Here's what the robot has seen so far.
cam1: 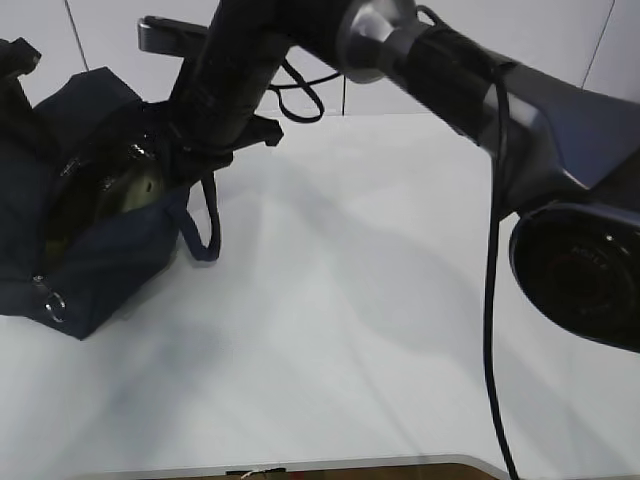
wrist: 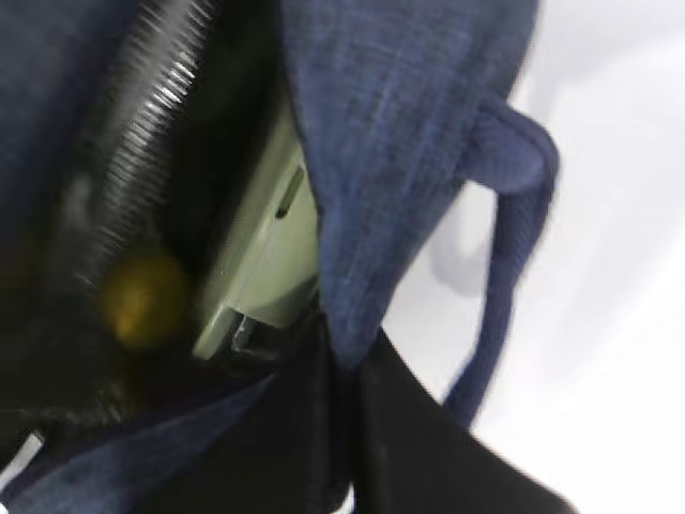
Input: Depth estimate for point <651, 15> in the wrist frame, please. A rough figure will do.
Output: 215 millimeters
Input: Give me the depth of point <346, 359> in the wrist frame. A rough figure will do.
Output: 99 millimeters
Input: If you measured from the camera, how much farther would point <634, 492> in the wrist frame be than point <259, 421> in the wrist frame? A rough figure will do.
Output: 140 millimeters
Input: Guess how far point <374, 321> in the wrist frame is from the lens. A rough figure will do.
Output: 105 millimeters
